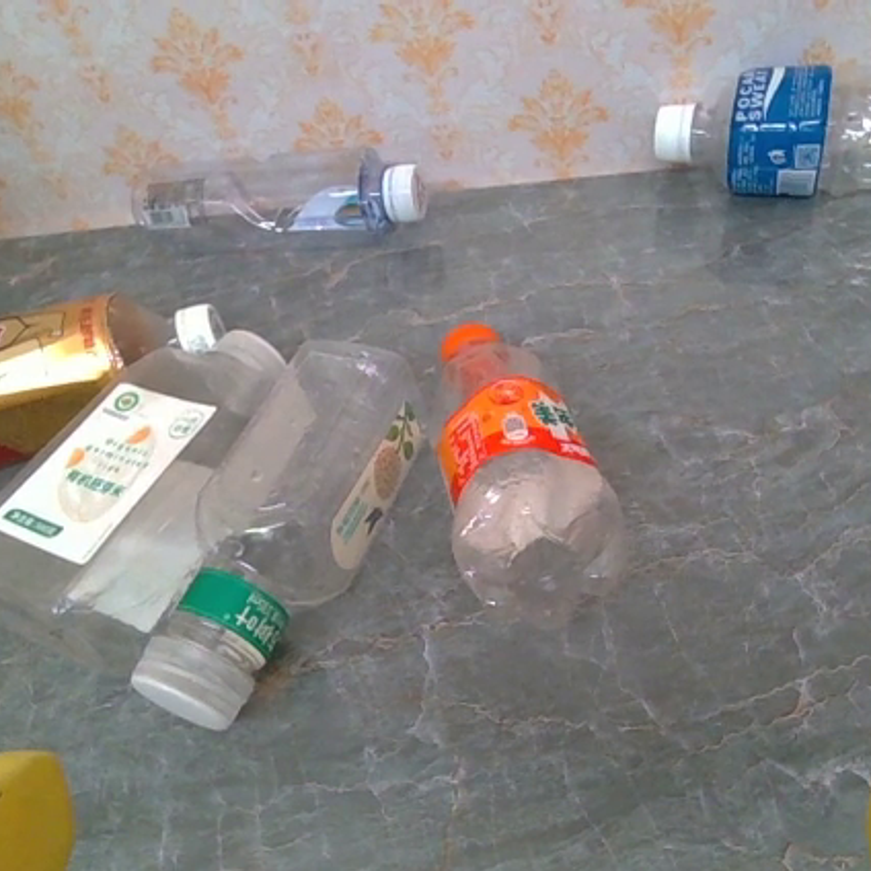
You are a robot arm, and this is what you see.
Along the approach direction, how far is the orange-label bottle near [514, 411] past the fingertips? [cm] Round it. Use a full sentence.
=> The remaining forward travel before the fingers are even with the orange-label bottle near [514, 411] is 22 cm.
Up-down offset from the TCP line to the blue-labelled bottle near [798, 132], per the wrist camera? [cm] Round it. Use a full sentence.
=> In the wrist camera image, the vertical offset of the blue-labelled bottle near [798, 132] from the gripper's pointing line is 6 cm up.
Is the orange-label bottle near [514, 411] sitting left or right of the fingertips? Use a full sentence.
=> To bring the tool in line with the orange-label bottle near [514, 411], nudge it right.
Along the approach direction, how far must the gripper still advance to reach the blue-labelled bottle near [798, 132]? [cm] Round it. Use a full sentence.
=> Along where the gripper points, the separation between its tips and the blue-labelled bottle near [798, 132] is 38 cm.
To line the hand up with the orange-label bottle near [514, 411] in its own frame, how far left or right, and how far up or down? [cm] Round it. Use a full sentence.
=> To center the orange-label bottle near [514, 411] on the tool axis, the gripper moves 2 cm right and 4 cm down.
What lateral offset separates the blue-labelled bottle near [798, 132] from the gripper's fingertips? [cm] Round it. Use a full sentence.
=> The lateral shift required before the jaws line up with the blue-labelled bottle near [798, 132] is 17 cm right.
